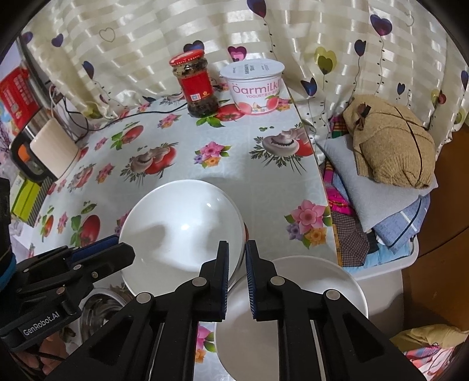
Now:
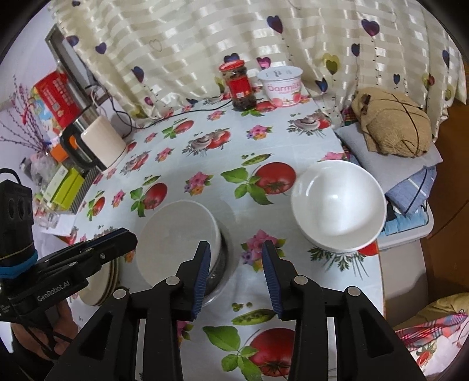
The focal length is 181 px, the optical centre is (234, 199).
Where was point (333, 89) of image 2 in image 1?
[323, 92]
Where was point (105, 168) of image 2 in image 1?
[57, 178]
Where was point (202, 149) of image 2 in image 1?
[140, 173]
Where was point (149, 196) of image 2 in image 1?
[85, 230]
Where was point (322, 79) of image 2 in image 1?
[311, 79]
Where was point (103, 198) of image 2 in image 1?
[52, 217]
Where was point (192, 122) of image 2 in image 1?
[142, 128]
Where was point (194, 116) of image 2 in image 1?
[146, 119]
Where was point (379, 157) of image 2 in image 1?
[370, 184]
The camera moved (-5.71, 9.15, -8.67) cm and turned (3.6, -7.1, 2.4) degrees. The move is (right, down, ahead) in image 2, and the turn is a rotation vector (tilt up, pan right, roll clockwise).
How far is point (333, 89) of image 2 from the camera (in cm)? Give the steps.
In image 1: (323, 92)
Lens distortion: too large to triangulate
Depth by eye ≈ 42.8 cm
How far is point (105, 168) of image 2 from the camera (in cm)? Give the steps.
In image 1: (57, 178)
Lens distortion: too large to triangulate
Depth by eye ≈ 50.4 cm
